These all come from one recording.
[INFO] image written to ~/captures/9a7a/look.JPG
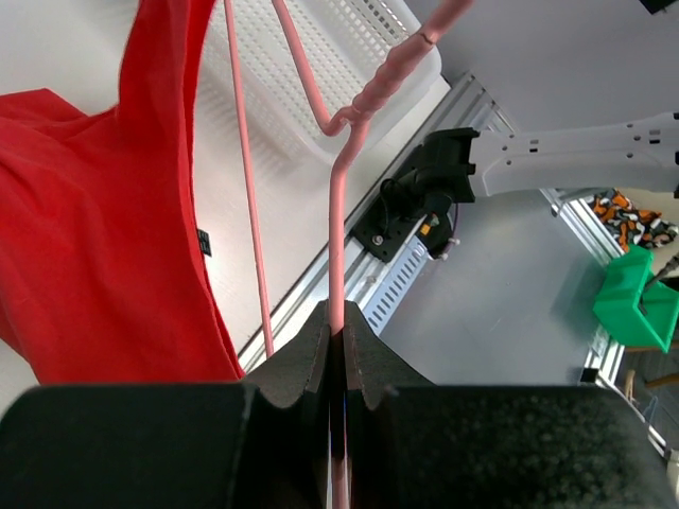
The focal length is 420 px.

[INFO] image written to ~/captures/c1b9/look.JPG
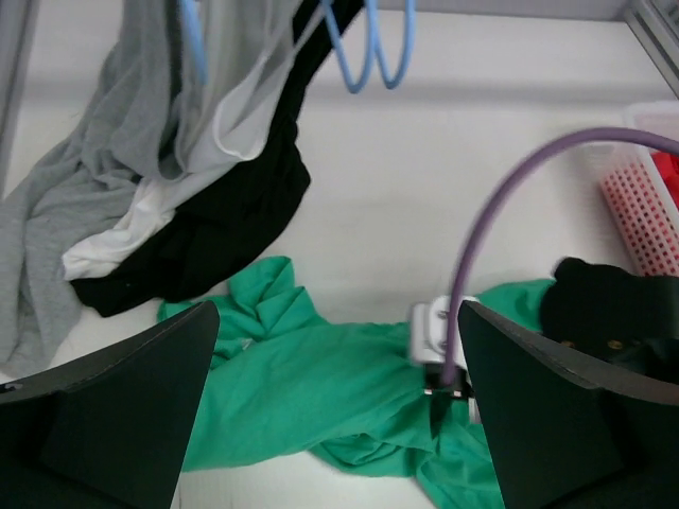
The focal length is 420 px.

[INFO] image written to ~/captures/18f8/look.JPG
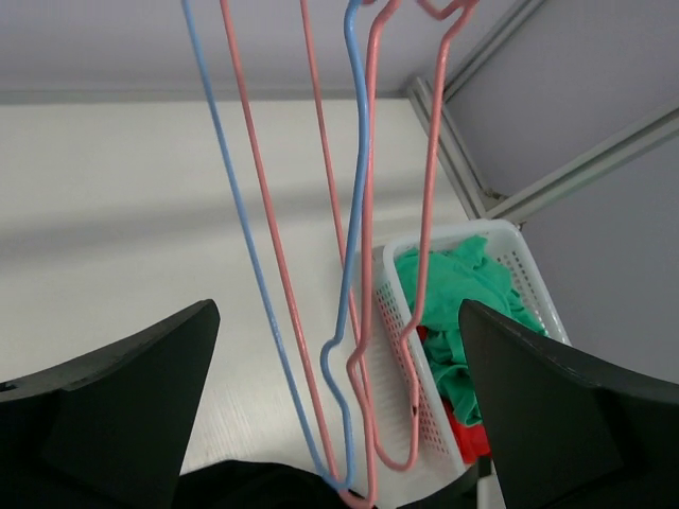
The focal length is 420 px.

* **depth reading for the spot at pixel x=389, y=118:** 760 mm.
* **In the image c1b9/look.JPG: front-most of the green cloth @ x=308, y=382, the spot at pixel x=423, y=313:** The spot at pixel x=423, y=313.
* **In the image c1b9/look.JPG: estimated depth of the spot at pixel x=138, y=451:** 93 mm.
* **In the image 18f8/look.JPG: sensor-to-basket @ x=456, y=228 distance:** 579 mm.
